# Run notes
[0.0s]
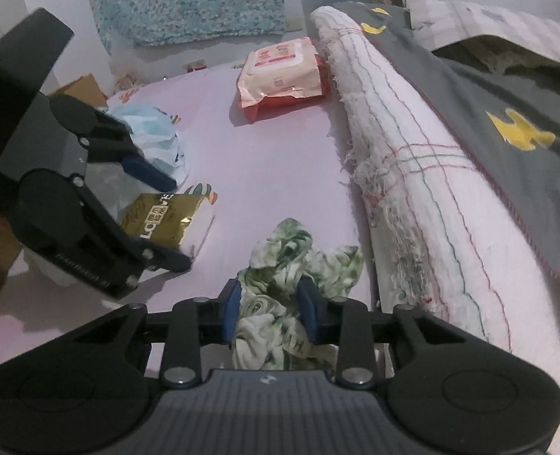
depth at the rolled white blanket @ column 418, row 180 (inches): 8
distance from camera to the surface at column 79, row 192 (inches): 5
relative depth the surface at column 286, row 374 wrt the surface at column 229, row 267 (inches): -6
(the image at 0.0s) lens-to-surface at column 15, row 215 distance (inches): 4
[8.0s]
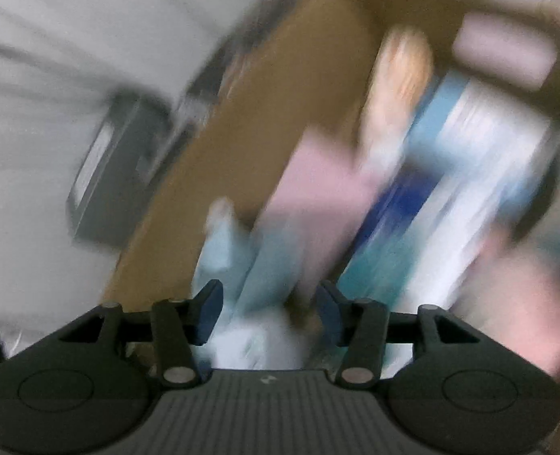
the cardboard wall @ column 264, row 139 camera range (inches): 9
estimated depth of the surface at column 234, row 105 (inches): 8
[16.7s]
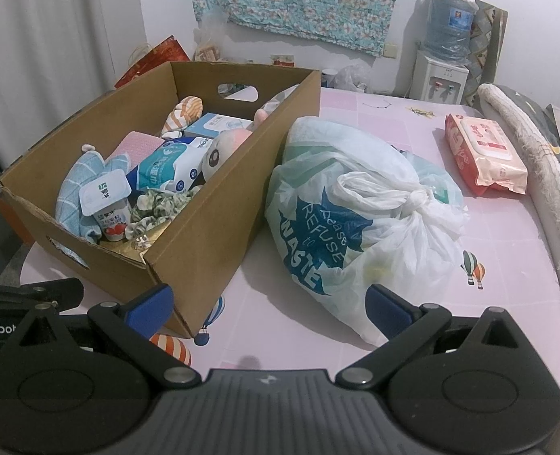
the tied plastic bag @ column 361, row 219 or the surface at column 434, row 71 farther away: surface at column 434, row 71
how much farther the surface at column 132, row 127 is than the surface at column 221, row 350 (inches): 7
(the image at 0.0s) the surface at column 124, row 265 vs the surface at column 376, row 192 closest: surface at column 124, row 265
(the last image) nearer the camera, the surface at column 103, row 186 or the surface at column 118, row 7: surface at column 103, row 186
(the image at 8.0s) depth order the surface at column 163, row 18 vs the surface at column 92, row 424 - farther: surface at column 163, row 18
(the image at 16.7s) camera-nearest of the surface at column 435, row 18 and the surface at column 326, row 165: surface at column 326, row 165
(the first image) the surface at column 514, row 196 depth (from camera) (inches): 7
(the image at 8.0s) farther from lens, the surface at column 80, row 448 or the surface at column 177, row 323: surface at column 177, row 323
